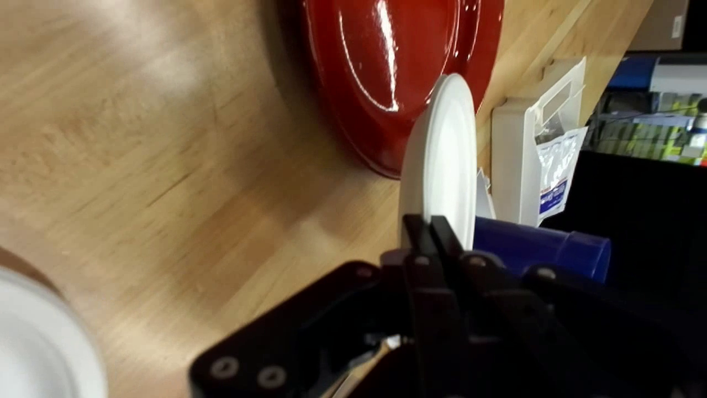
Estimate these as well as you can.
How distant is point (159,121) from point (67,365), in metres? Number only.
0.107
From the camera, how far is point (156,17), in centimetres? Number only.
17.6
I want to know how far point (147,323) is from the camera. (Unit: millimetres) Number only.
203
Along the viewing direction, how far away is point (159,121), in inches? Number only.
7.3
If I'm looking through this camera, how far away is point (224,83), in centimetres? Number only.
20.6
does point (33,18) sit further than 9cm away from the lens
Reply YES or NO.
YES
